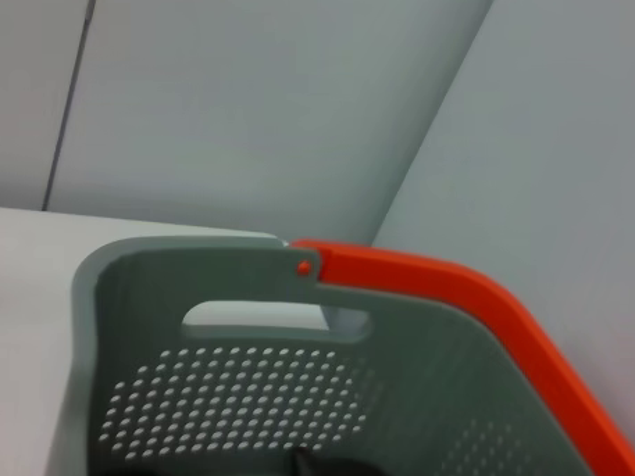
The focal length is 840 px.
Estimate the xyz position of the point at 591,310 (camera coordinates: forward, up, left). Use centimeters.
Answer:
(55.7, -4.8, -18.2)

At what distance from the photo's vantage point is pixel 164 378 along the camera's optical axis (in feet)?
1.53

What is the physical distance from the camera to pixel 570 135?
0.59 metres

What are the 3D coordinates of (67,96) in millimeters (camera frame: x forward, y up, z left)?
(652, 108, 190)

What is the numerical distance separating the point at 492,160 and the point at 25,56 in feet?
1.20

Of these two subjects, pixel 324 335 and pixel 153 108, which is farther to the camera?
pixel 153 108

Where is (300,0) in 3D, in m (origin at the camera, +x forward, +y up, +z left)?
(0.654, 0.186, 0.013)

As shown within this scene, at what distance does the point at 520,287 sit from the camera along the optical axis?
0.63 meters

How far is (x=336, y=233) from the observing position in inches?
32.74

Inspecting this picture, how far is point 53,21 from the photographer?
0.61 metres

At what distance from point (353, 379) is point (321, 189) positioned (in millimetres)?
299

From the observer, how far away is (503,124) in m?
0.67

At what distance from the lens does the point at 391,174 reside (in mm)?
802

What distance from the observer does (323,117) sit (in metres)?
0.73

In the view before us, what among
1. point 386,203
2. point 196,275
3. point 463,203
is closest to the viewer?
point 196,275

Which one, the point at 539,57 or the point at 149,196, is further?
the point at 149,196

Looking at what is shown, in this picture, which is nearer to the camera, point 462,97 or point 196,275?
point 196,275

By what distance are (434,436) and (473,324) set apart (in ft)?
0.31

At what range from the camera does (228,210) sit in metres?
0.77

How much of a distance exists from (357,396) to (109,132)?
30.5cm

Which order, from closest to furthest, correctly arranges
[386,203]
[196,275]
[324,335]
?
[196,275] < [324,335] < [386,203]

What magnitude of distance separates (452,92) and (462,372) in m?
0.33

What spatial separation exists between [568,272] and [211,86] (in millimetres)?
315
